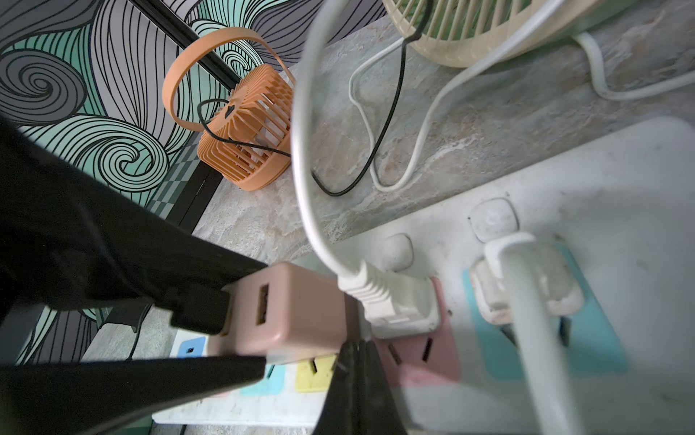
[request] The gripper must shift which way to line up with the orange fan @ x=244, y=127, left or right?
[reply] left
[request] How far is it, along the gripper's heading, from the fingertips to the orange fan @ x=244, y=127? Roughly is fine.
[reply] 8 inches
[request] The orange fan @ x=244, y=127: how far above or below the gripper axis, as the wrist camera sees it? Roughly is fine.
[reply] up 2 inches
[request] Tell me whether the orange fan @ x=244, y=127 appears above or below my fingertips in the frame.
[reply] above
